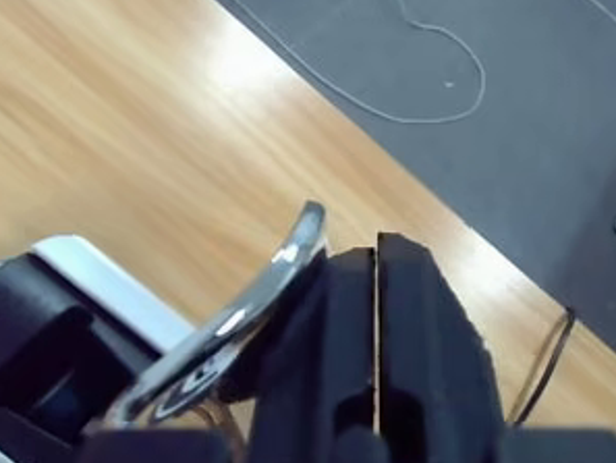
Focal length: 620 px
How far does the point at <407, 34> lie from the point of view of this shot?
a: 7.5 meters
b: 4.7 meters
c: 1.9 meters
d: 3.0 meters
c
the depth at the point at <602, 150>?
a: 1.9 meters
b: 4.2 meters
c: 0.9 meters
a
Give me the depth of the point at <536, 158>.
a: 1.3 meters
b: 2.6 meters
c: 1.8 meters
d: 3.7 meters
c
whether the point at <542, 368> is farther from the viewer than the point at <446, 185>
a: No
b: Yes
a
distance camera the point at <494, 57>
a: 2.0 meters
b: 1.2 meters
a
